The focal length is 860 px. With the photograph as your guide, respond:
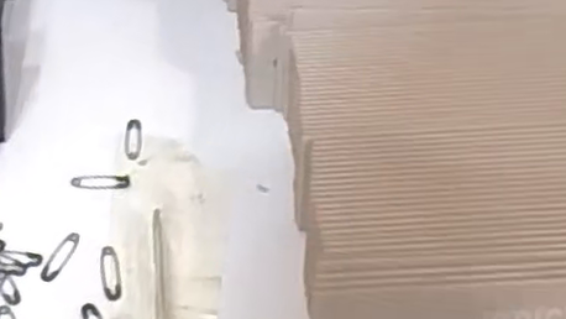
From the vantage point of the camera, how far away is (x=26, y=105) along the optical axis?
0.985 feet

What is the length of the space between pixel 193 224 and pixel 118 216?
0.024 m

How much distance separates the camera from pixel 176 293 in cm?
25.2

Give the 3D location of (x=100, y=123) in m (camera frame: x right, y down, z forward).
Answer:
(-0.064, -0.013, 0.298)

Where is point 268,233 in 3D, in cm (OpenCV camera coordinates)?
(-0.5, 2.3, 27.3)

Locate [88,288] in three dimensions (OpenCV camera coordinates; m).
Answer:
(-0.057, 0.038, 0.250)

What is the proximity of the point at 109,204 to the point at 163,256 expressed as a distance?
2.8 centimetres

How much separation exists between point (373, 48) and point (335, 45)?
0.042ft

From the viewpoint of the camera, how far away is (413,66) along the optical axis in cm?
28.7

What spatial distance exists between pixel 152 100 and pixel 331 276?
0.113 m

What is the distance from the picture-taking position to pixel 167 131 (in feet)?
0.985

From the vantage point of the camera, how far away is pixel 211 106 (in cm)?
31.2

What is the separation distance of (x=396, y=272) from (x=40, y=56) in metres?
0.166

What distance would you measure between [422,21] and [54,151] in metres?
0.133

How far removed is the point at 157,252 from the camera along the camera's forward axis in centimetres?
26.0

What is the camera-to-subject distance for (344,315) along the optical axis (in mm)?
229

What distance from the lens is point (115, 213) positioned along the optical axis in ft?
0.888

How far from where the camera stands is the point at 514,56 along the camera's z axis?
0.296 meters
